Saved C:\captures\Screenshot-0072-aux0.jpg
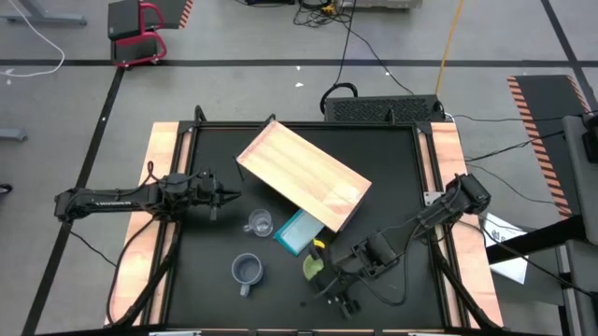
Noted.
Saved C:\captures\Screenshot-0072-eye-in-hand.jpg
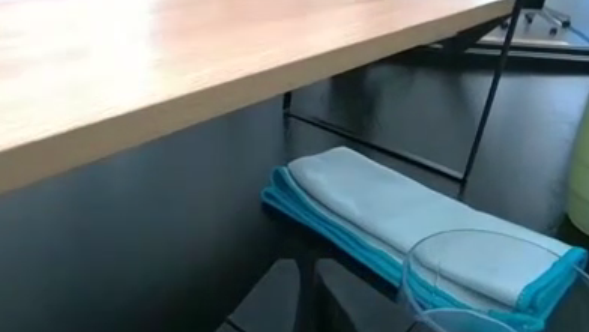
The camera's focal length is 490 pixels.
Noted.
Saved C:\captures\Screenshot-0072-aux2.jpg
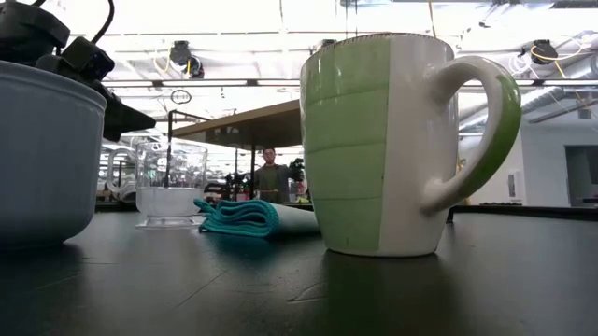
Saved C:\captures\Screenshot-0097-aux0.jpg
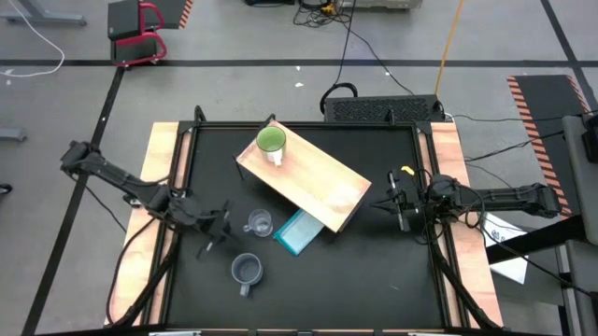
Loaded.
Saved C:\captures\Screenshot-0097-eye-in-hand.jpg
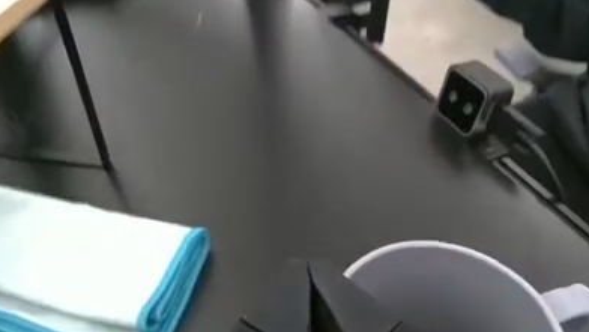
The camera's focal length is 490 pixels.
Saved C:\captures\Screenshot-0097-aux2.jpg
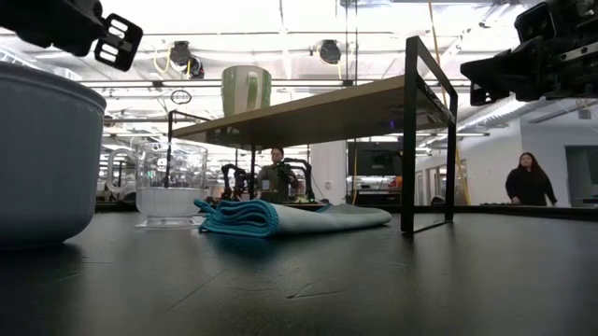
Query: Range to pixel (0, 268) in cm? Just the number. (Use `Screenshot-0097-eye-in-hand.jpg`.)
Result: 28.8
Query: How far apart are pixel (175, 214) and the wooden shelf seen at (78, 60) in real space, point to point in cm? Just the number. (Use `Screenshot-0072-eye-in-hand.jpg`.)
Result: 18.5
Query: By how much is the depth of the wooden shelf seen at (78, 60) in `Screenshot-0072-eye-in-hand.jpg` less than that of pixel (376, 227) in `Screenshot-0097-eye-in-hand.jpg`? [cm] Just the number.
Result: 14.9
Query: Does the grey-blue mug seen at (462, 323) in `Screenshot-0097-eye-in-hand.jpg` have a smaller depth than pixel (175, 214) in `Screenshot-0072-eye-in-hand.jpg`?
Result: Yes.
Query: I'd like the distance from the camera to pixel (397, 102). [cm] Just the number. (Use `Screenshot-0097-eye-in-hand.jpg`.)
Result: 44.3
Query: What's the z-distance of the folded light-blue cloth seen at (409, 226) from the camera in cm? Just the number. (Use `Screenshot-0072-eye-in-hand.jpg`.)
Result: 33.1
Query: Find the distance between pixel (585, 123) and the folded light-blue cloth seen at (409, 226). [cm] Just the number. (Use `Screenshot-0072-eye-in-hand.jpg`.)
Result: 14.1
